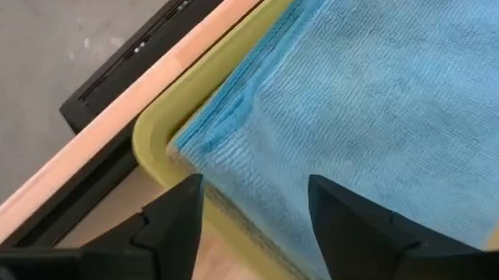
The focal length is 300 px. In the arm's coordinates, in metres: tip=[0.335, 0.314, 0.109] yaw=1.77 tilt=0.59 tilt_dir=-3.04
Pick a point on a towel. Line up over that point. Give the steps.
Towel: at (370, 99)
Spot straight below the gripper: (248, 191)
Offset right in the picture: about 0.064 m
Offset up in the picture: about 0.046 m
Picture right, in the arm's axes = (cos(yaw), sin(yaw)) = (cos(1.77), sin(1.77)) = (-0.198, 0.980)
Picture up, in the arm's axes = (-sin(yaw), cos(yaw)) = (-0.980, -0.198)
Move = offset right * picture right + offset up * picture up = 0.064 * (-0.198, 0.980) + 0.046 * (-0.980, -0.198) = (-0.058, 0.054) m
New position = tip + move = (0.335, 0.314) + (-0.058, 0.054) = (0.277, 0.368) m
Length of the move = sqrt((-0.058)^2 + 0.054^2) = 0.079 m
Lined up to begin with (within 0.02 m)? 0.079 >= 0.02, so no
